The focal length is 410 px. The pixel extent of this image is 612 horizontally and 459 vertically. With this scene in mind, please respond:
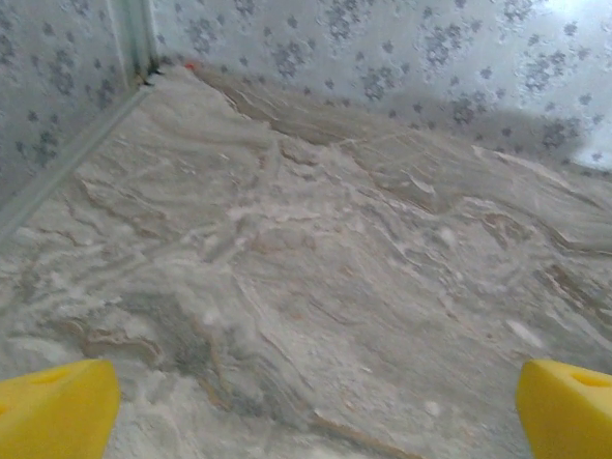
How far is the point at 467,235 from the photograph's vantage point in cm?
40.3

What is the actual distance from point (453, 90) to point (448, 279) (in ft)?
0.780

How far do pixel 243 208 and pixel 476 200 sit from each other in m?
0.249

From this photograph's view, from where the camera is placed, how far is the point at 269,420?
269 mm

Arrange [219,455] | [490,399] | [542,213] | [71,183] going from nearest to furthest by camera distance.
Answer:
[219,455] < [490,399] < [71,183] < [542,213]

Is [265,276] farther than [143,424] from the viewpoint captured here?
Yes

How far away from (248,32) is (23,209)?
0.316 m

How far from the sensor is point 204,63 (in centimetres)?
52.3

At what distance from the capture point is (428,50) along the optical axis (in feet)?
1.478

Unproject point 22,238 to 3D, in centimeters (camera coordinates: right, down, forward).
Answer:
(-22.9, 0.8, 32.3)

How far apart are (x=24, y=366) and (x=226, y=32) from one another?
0.414m

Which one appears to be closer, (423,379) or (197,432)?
(197,432)

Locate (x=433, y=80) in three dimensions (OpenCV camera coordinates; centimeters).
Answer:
(14.8, -17.3, 47.2)

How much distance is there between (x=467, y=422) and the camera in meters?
0.288

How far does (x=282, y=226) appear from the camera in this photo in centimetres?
37.4

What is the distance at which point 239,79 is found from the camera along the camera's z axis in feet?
1.678

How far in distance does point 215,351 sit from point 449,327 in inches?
7.43

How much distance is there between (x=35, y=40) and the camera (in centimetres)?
39.7

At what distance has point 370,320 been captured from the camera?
0.327 metres

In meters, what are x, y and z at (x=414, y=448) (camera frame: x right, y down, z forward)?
(0.073, 0.148, 0.272)

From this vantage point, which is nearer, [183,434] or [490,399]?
[183,434]

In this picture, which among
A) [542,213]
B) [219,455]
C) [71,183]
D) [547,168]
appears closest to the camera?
[219,455]

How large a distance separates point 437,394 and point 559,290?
0.174 meters
